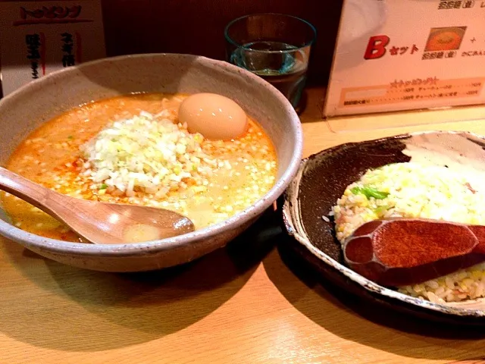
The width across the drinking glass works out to 3in.
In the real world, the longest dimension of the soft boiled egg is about 2in.
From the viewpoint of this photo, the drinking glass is 23in away.
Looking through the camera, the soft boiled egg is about 20in away.
